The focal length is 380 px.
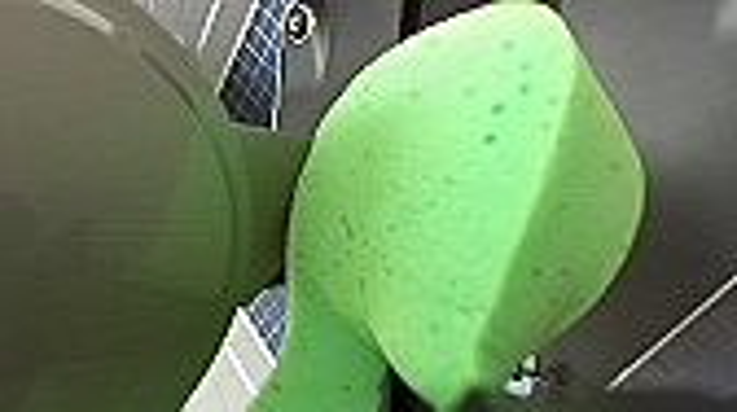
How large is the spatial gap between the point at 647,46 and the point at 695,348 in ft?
1.462

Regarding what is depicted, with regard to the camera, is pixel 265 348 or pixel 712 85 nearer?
pixel 712 85

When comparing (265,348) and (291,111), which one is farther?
(265,348)

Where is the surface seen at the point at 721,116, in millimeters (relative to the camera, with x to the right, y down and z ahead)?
(312, -80, 326)

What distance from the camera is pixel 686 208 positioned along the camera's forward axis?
1.124ft

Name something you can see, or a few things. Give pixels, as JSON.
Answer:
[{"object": "sponge", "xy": [462, 208]}]

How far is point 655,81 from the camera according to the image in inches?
13.72

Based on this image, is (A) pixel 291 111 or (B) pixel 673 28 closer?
(B) pixel 673 28

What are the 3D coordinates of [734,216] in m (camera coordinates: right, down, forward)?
(0.323, 0.006, 0.326)

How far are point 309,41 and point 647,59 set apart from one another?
1.426 feet

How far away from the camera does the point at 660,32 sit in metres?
0.345

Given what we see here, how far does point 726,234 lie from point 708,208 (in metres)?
0.026

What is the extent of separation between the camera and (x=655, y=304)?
0.360 metres

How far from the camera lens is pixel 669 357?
1.819ft

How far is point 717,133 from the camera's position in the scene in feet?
1.077

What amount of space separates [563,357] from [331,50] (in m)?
0.502

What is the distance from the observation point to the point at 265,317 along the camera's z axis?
1.143m

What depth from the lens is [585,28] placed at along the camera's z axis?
37.8 cm
